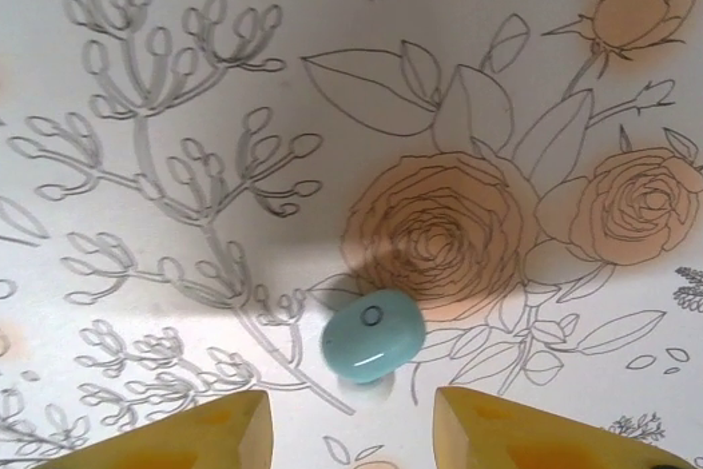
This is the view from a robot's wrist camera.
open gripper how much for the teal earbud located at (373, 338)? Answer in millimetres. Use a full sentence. The breadth of the teal earbud located at (373, 338) is about 22 millimetres.
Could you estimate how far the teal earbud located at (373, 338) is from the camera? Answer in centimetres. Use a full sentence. Looking through the camera, the teal earbud located at (373, 338) is about 10.4 centimetres away.
